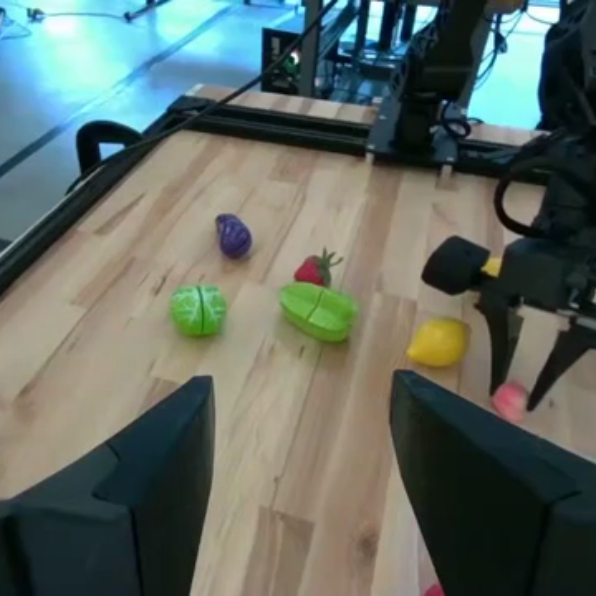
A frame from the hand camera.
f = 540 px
**Cutting a strip off one side of this photo to lose the red strawberry at <313, 272> but keep the yellow lemon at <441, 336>, which side should I cut, left or right?**
left

**If the red strawberry at <313, 272> were stacked directly on top of the yellow lemon, which way would the red strawberry at <313, 272> have to shift sideways in the image: right or left?**
right

